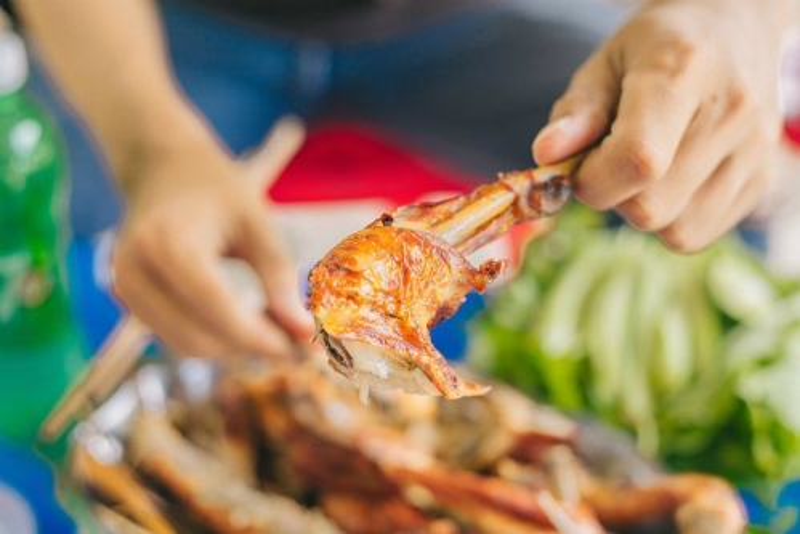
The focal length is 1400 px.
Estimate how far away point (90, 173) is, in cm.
136.8
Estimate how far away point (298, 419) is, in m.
0.943
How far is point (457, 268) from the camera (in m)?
0.628
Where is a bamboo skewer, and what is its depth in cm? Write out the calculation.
Pixel: (130, 324)
Opposite edges: (47, 440), (300, 122)
Size in pixels = √((300 − 47)² + (440 − 122)²) = 406 px
Physical size ≈ 29.3 cm
Depth = focal length × physical size / size in pixels = 1400 × 29.3 / 406 = 101.0 cm
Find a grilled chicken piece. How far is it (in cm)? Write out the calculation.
Pixel: (420, 279)
Opposite edges: (331, 363), (574, 161)
Size in pixels = √((574 − 331)² + (363 − 161)²) = 316 px
Physical size ≈ 13.8 cm
Depth = focal length × physical size / size in pixels = 1400 × 13.8 / 316 = 61.1 cm
